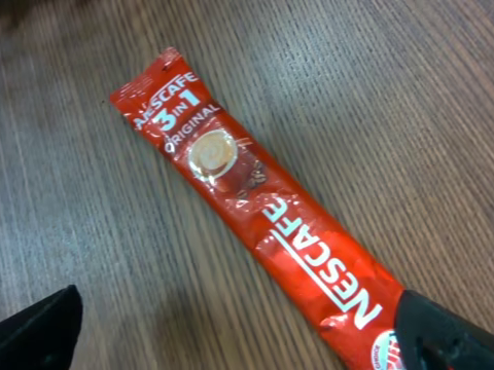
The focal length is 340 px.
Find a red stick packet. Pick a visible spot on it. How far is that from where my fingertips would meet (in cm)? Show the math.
Where the fingertips would meet: at (238, 306), depth ≈ 9.5 cm
Red stick packet: at (343, 289), depth ≈ 10.6 cm
Ahead = object depth - fingertip depth = 10.6 - 9.5 = 1.1 cm
Right of the fingertips ≈ 3.3 cm
Down from the fingertips ≈ -0.1 cm
Total distance = √(ahead² + right² + down²) = √(1.1² + 3.3² + (-0.1)²) = 3.5 cm
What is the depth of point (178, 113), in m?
0.128
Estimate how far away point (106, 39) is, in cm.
15.6
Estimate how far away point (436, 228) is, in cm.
11.5
